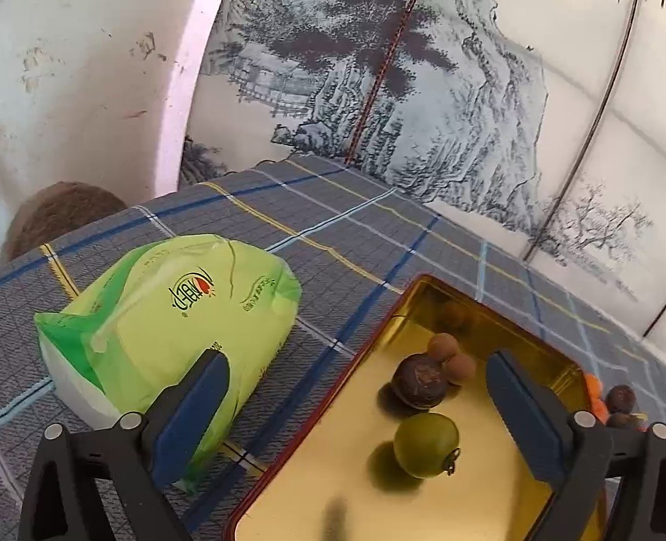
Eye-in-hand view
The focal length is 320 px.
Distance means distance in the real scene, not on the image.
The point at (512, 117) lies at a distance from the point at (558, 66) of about 0.178 meters.
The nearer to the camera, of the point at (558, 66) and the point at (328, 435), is the point at (328, 435).
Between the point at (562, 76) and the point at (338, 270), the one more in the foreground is the point at (338, 270).
